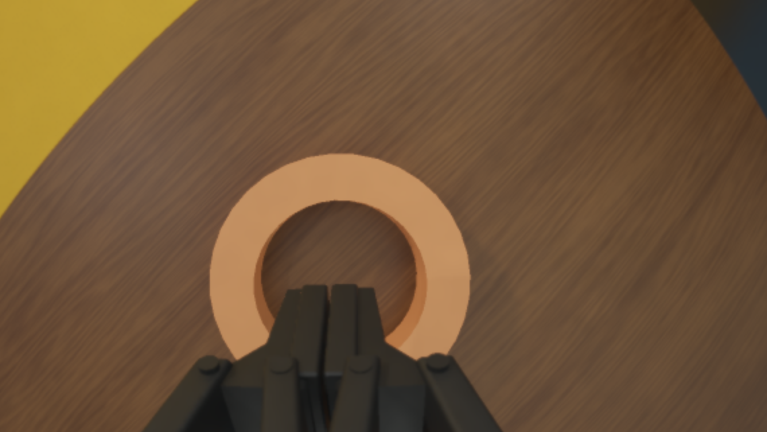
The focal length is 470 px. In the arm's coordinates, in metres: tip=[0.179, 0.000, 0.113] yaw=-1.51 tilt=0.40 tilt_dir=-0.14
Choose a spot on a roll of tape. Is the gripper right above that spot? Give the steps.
Roll of tape: pixel (342, 182)
Where the gripper would land: (330, 266)
Gap right in the image ≈ 0.006 m
Gap up in the image ≈ 0.039 m
Image right, in the arm's axes = (cos(yaw), sin(yaw)) = (cos(-1.51), sin(-1.51)) = (0.061, -0.998)
Image up, in the arm's axes = (-sin(yaw), cos(yaw)) = (0.998, 0.061)
Move = gap right × image right + gap up × image up = 0.006 × (0.061, -0.998) + 0.039 × (0.998, 0.061) = (0.039, -0.004) m
Target = tip + move = (0.179, 0.000) + (0.039, -0.004) = (0.218, -0.004) m
Length of the move = √(0.039² + (-0.004)²) = 0.039 m
Lined up (within 0.02 m)? 0.039 ≥ 0.02, so no
